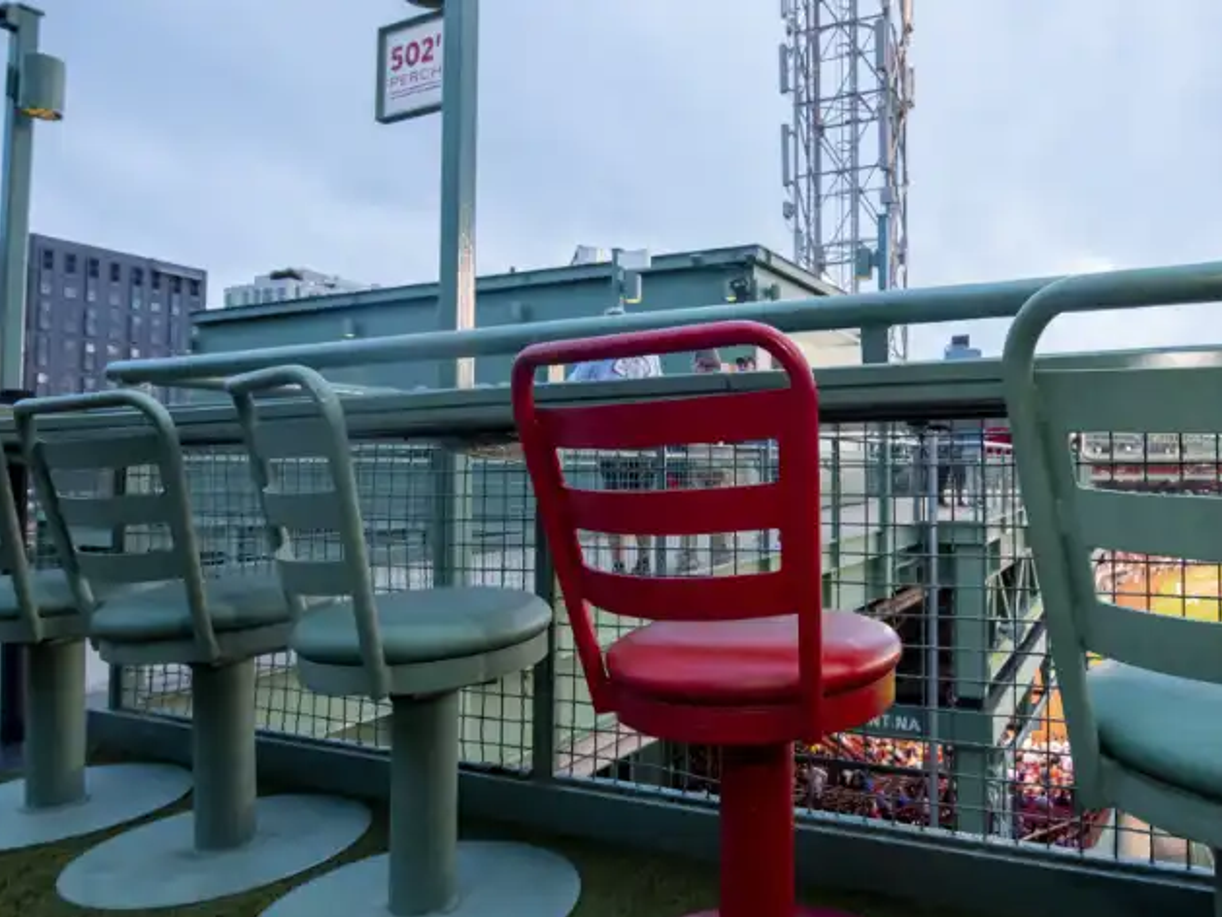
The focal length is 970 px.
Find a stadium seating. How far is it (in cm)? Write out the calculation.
Location: (179, 628)
Edges: (94, 395), (241, 888)
Span in pixels = √((241 − 94)² + (888 − 395)²) = 514 px
Actual span ≈ 102.1 cm
Distance from the camera = focal length × actual span ÷ span in pixels = 970 × 102.1 ÷ 514 = 192.7 cm
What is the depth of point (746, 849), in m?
1.343
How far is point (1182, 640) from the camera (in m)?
0.942
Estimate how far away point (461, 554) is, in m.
2.403
